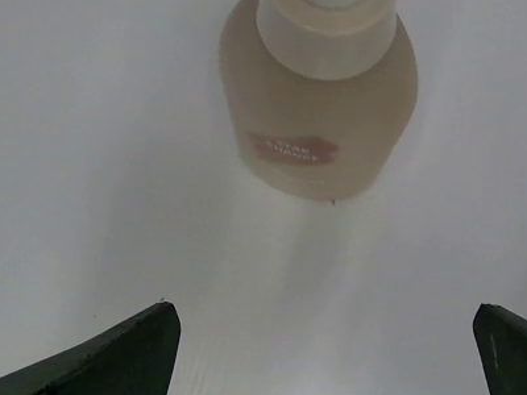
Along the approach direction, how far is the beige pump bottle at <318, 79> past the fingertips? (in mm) 76
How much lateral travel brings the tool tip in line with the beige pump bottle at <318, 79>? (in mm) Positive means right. -5
